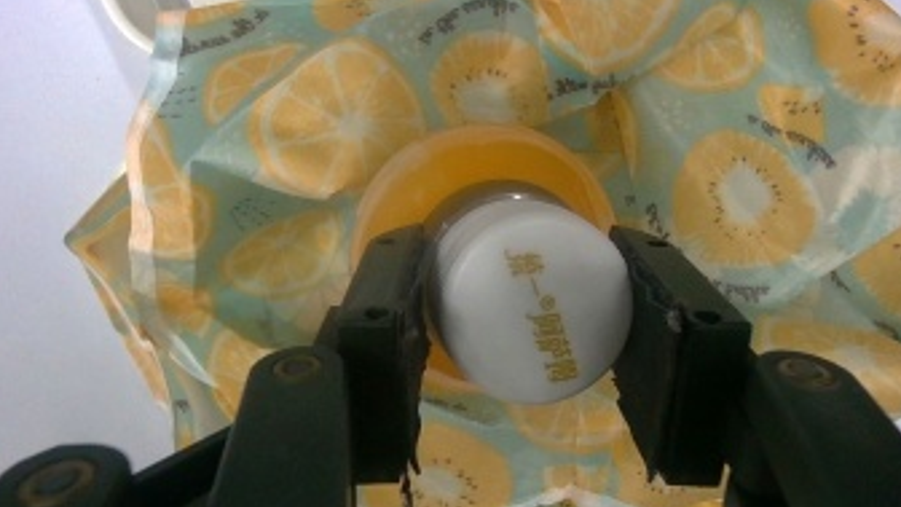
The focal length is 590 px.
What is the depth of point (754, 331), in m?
0.181
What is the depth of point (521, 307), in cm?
8.9
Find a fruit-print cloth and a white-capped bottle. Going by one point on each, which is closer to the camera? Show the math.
Fruit-print cloth: pixel (746, 181), depth ≈ 19.1 cm
White-capped bottle: pixel (532, 312), depth ≈ 8.9 cm
Comparison: 8.9 < 19.1
Closer to the camera: white-capped bottle
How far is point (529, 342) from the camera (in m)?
0.090
